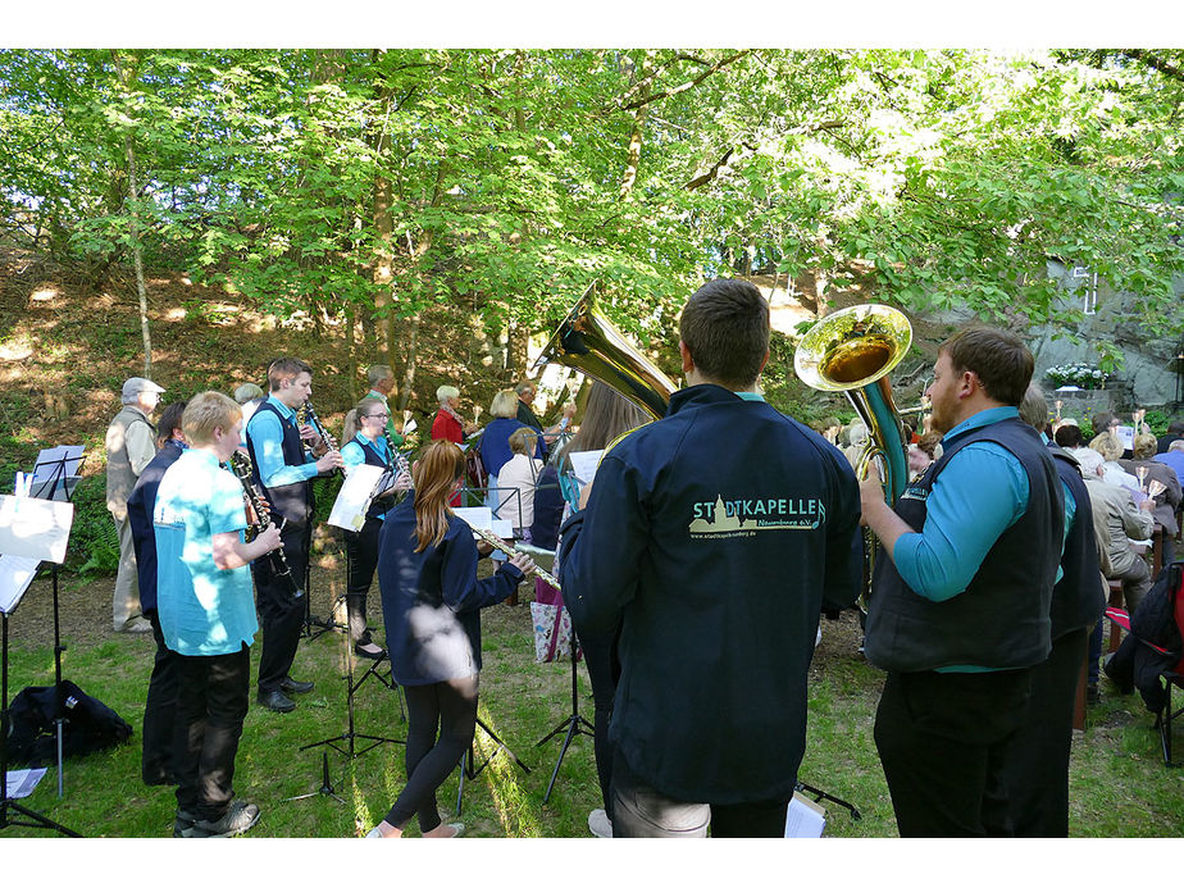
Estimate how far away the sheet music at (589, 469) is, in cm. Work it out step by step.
Edge pixels: (569, 455), (603, 455)
Real size ≈ 12.9 cm
Size in the image = 603 − 569 = 34 px
Focal length ≈ 750 px
Distance from the camera = focal length × real size / size in the image = 750 × 12.9 / 34 = 284.6 cm
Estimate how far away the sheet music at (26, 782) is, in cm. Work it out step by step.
Edge pixels: (6, 773), (46, 773)
Real size ≈ 20.6 cm
Size in the image = 46 − 6 = 40 px
Distance from the camera = focal length × real size / size in the image = 750 × 20.6 / 40 = 386.3 cm
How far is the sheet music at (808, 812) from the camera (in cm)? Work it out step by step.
Edge pixels: (797, 792), (797, 838)
Real size ≈ 19.1 cm
Size in the image = 838 − 792 = 46 px
Distance from the camera = focal length × real size / size in the image = 750 × 19.1 / 46 = 311.4 cm
